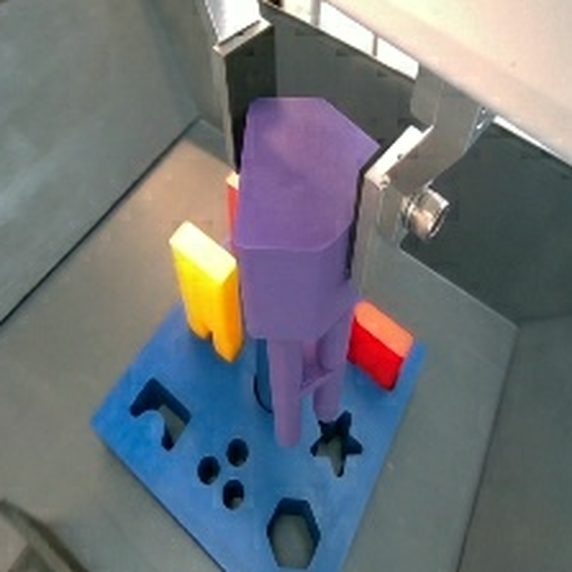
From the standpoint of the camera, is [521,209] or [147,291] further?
[147,291]

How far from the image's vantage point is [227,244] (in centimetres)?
49.7

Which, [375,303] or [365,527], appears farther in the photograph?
[375,303]

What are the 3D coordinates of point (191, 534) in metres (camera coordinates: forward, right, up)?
(0.330, -0.078, -0.154)

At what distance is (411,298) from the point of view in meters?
0.48

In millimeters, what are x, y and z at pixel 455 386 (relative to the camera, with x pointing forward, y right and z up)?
(439, 187, -83)

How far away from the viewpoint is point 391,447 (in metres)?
0.41

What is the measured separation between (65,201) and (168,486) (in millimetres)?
304

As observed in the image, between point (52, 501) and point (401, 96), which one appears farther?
point (401, 96)

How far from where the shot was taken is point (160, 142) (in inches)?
22.16

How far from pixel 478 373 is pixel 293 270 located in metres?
0.40

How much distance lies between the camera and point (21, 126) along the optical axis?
0.46 m

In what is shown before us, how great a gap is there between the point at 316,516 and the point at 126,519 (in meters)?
0.18

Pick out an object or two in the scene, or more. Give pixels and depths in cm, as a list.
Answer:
- large thick square blue board [183,406]: 36.6 cm

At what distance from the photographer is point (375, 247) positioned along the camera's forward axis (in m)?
0.12

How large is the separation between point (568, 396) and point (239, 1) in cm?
40.9

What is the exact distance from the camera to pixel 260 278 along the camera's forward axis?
0.12m

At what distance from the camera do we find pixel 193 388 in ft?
1.22
